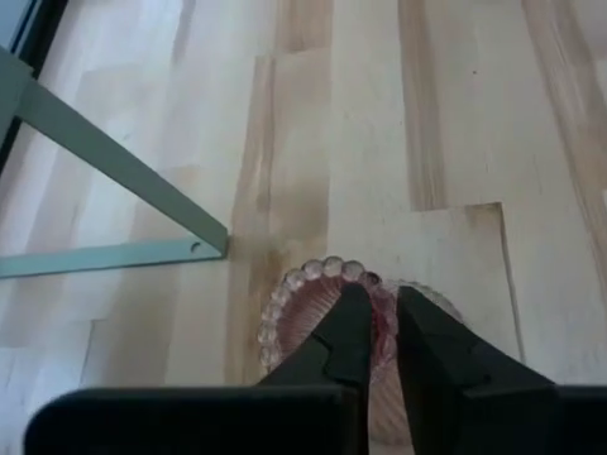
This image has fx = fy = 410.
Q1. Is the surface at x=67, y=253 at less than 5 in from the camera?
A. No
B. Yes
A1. A.

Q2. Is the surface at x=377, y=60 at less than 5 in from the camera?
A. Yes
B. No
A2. B.

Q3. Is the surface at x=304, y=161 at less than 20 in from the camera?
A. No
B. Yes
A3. B.

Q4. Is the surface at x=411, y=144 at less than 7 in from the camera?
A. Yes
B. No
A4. B.

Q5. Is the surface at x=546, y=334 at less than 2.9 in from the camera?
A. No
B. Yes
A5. A.

